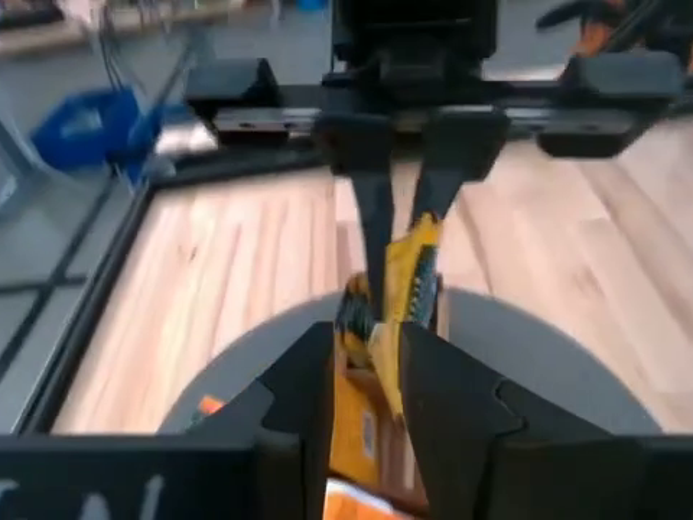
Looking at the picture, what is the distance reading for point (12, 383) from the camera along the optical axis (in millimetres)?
1485

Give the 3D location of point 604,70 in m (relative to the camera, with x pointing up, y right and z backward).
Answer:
(0.067, 0.090, -0.167)

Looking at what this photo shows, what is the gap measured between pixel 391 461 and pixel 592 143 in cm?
23.3

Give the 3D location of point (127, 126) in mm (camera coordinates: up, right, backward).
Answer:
(712, -1169, -2437)

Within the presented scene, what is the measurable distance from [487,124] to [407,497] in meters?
0.216

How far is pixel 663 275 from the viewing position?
41.4 cm

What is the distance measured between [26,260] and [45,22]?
38.34 inches

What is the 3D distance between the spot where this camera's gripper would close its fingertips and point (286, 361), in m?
0.032

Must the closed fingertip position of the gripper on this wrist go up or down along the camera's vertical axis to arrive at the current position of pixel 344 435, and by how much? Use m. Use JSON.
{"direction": "down", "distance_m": 0.090}

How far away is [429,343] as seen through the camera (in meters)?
0.090

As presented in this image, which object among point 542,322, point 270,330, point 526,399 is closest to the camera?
point 526,399

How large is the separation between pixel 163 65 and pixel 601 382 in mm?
3614

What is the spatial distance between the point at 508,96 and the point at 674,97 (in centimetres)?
5.4

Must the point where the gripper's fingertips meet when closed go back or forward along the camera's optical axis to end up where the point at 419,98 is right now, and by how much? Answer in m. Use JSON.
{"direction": "forward", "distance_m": 0.075}

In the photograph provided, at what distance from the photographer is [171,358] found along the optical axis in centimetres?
42.0

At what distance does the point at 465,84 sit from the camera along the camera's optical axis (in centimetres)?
18.2

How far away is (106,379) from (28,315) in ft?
5.378

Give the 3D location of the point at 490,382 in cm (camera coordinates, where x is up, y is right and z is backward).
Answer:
(-1.9, 2.2, -7.4)

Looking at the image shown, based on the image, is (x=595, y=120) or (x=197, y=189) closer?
(x=595, y=120)

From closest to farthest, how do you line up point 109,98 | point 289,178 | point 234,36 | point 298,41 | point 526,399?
1. point 526,399
2. point 289,178
3. point 109,98
4. point 298,41
5. point 234,36

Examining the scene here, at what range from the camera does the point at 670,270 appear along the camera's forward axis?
1.362 ft

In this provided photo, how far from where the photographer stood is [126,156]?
6.685ft

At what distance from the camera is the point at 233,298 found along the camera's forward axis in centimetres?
46.4

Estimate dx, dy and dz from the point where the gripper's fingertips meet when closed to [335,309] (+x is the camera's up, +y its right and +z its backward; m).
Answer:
(-0.026, -0.016, -0.322)

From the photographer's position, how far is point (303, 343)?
9.2 centimetres
